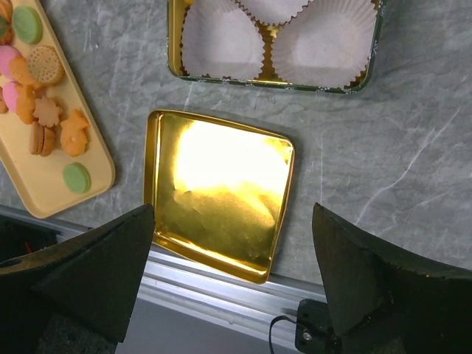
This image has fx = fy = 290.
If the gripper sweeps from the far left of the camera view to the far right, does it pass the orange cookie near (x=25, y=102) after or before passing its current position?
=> before
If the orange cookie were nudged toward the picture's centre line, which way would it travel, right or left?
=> right
